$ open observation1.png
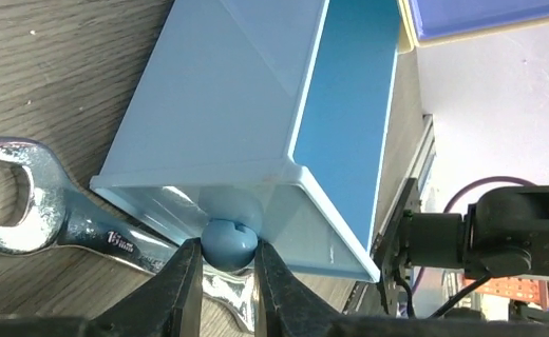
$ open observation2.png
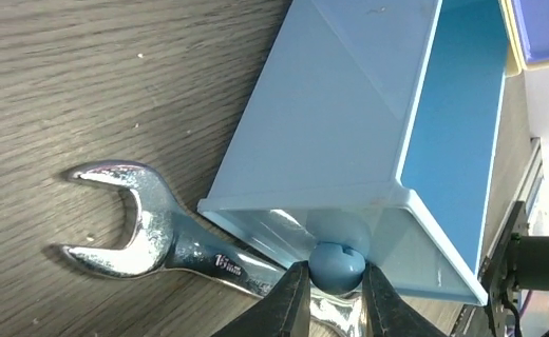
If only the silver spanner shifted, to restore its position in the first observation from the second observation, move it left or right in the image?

left

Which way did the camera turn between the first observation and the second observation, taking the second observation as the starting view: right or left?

right

